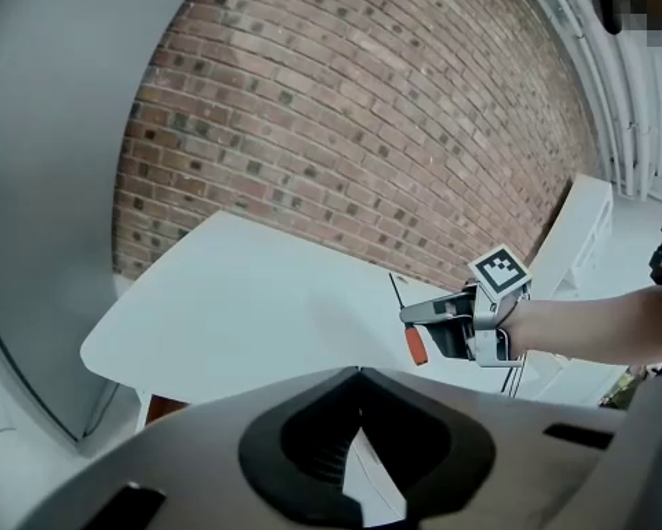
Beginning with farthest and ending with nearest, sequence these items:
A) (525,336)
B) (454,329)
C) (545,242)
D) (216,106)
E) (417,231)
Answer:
1. (545,242)
2. (417,231)
3. (216,106)
4. (454,329)
5. (525,336)

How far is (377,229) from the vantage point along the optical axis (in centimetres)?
81.3

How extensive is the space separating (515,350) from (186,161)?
918mm

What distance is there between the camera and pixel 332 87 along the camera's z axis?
21.56 inches

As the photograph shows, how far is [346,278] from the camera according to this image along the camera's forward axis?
630 millimetres

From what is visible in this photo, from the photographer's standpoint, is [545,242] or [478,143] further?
[545,242]

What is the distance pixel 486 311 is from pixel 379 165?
64.1 centimetres

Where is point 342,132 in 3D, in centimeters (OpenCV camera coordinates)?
(2.7, -43.9, 62.4)

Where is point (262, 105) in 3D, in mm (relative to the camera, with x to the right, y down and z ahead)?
(-223, -486, 543)

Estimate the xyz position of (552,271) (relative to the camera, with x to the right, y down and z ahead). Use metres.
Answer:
(1.437, 0.041, 0.913)

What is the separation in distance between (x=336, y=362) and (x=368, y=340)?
0.105 meters

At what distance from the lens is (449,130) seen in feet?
2.174

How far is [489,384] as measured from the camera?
402 mm

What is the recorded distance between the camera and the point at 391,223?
0.814m

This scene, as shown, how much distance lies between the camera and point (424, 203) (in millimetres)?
795

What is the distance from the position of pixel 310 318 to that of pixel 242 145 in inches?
22.42

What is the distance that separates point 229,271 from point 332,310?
230 millimetres

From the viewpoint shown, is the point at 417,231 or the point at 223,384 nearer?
the point at 223,384

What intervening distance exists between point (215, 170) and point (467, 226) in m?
1.097

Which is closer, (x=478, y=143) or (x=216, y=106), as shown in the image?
(x=216, y=106)

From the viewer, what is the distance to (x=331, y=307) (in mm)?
455

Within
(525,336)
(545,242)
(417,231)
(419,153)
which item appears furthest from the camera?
(545,242)

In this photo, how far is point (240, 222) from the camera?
65.2 cm
